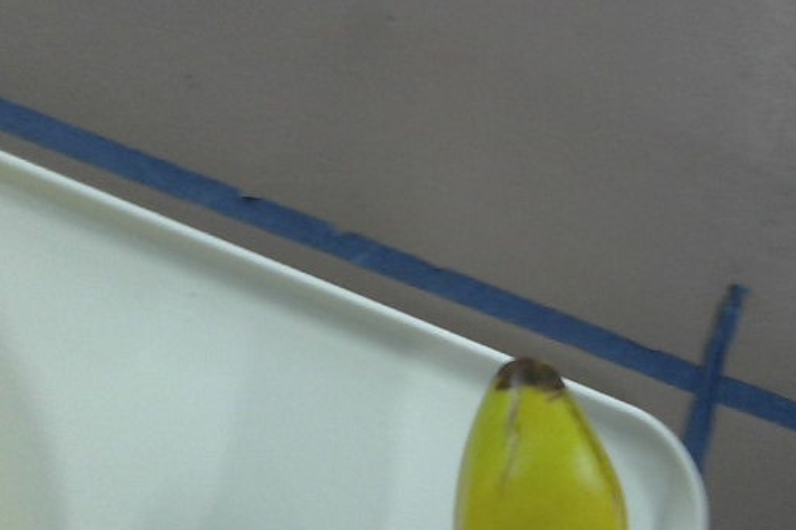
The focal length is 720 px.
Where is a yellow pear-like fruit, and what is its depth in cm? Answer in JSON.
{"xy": [542, 509], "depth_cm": 13.2}
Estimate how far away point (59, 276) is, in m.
0.217
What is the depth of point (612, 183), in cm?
25.5
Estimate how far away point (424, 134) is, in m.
0.246
